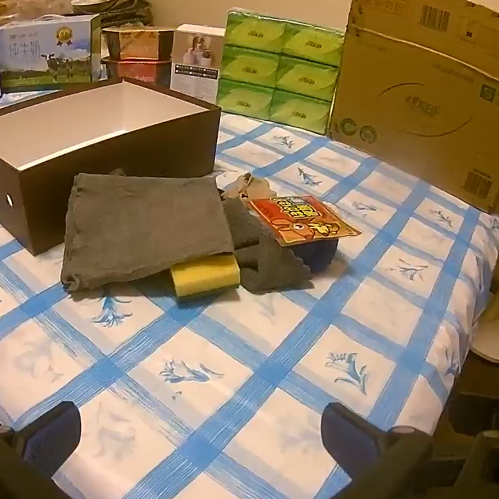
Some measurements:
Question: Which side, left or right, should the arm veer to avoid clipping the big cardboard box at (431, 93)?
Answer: left

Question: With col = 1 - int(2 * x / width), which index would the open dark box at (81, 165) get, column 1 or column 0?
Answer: column 1

